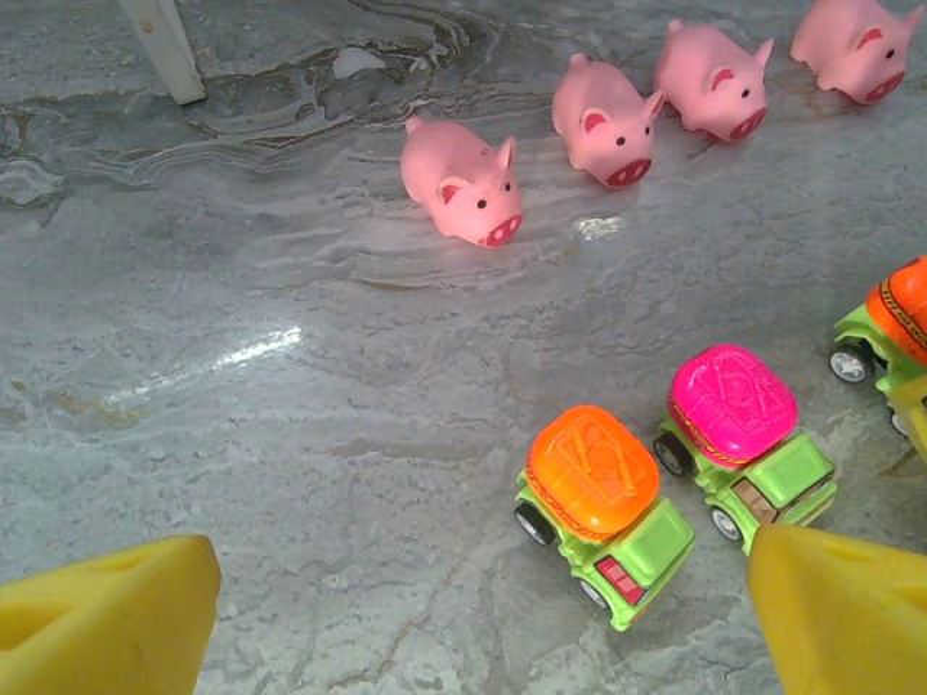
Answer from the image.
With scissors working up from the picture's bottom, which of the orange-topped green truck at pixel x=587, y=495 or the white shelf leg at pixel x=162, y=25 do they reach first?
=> the orange-topped green truck
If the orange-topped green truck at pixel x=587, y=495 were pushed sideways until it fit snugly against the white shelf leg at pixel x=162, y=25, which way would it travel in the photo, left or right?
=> left
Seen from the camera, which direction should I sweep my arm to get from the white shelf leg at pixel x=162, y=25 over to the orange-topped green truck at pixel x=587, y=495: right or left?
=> right
